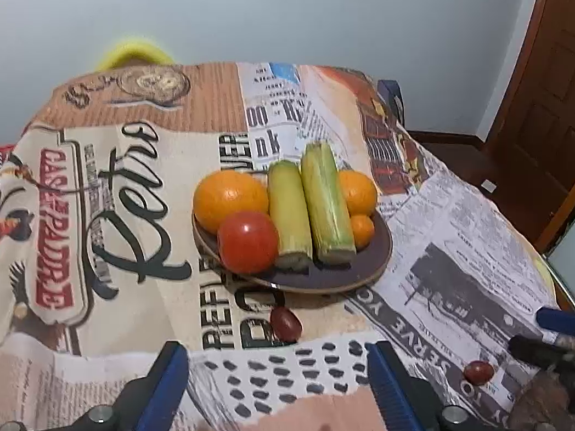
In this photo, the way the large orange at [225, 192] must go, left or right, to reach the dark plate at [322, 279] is right.
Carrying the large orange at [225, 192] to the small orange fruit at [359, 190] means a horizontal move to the right in the frame.
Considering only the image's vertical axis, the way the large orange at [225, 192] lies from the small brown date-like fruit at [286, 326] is up.
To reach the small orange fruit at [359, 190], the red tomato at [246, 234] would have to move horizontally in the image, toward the right.
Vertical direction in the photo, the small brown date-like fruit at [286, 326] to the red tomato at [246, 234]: up.
